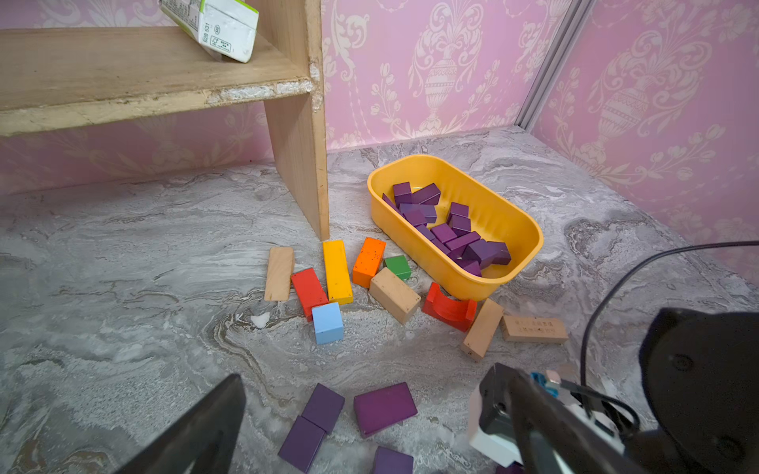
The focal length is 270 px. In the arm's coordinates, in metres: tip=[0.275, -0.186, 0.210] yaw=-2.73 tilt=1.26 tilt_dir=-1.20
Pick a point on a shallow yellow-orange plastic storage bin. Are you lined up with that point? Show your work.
Shallow yellow-orange plastic storage bin: at (502, 222)
Spot straight below the gripper: (349, 465)
Error right in the picture ≈ 0.217 m
Error up in the picture ≈ 0.274 m
Picture right, in the arm's axes = (cos(yaw), sin(yaw)) = (cos(-2.73), sin(-2.73)) = (-0.916, -0.400)
Picture up, in the arm's axes = (-sin(yaw), cos(yaw)) = (0.400, -0.916)
Move = error right × picture right + error up × picture up = 0.217 × (-0.916, -0.400) + 0.274 × (0.400, -0.916) = (-0.089, -0.338) m
Goal = tip + move = (0.275, -0.186) + (-0.089, -0.338) = (0.186, -0.524) m
Distance to move = √((-0.089)² + (-0.338)²) = 0.350 m
Lined up (within 0.02 m)? 0.350 ≥ 0.02, so no
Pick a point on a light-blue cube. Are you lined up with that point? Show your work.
Light-blue cube: at (328, 318)
Spot straight below the gripper: (349, 465)
Error right in the picture ≈ -0.033 m
Error up in the picture ≈ 0.114 m
Picture right, in the arm's axes = (cos(yaw), sin(yaw)) = (cos(-2.73), sin(-2.73)) = (-0.916, -0.400)
Picture up, in the arm's axes = (-sin(yaw), cos(yaw)) = (0.400, -0.916)
Move = error right × picture right + error up × picture up = -0.033 × (-0.916, -0.400) + 0.114 × (0.400, -0.916) = (0.076, -0.091) m
Goal = tip + move = (0.275, -0.186) + (0.076, -0.091) = (0.351, -0.277) m
Distance to move = √(0.076² + (-0.091)²) = 0.119 m
Lined up (within 0.02 m)? 0.119 ≥ 0.02, so no
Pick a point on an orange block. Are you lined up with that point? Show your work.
Orange block: at (372, 251)
Spot straight below the gripper: (349, 465)
Error right in the picture ≈ 0.015 m
Error up in the picture ≈ 0.209 m
Picture right, in the arm's axes = (cos(yaw), sin(yaw)) = (cos(-2.73), sin(-2.73)) = (-0.916, -0.400)
Picture up, in the arm's axes = (-sin(yaw), cos(yaw)) = (0.400, -0.916)
Move = error right × picture right + error up × picture up = 0.015 × (-0.916, -0.400) + 0.209 × (0.400, -0.916) = (0.070, -0.197) m
Goal = tip + move = (0.275, -0.186) + (0.070, -0.197) = (0.345, -0.383) m
Distance to move = √(0.070² + (-0.197)²) = 0.209 m
Lined up (within 0.02 m)? 0.209 ≥ 0.02, so no
